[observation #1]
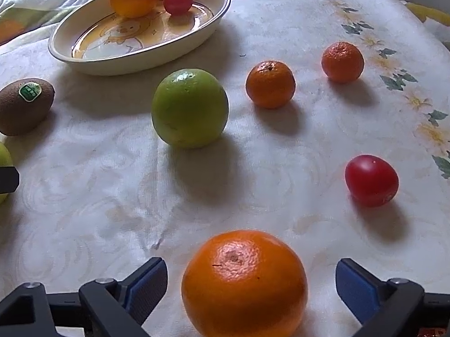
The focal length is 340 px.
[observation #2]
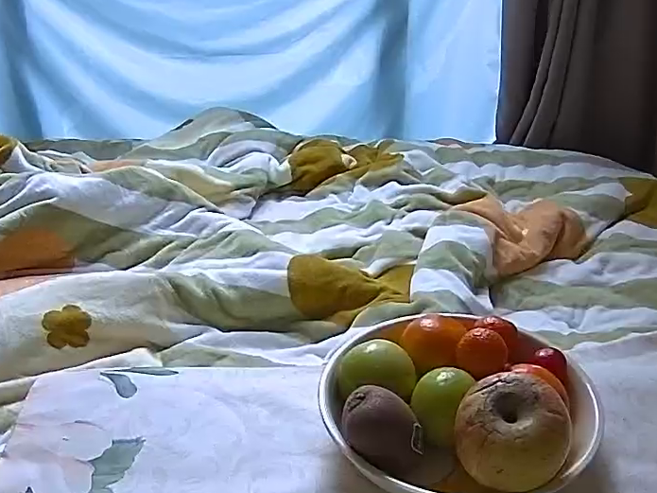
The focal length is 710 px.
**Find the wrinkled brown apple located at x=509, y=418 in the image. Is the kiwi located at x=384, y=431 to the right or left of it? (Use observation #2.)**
Left.

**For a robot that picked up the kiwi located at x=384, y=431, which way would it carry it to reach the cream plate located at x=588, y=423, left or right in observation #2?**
Right.

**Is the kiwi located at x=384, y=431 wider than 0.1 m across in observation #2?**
No.

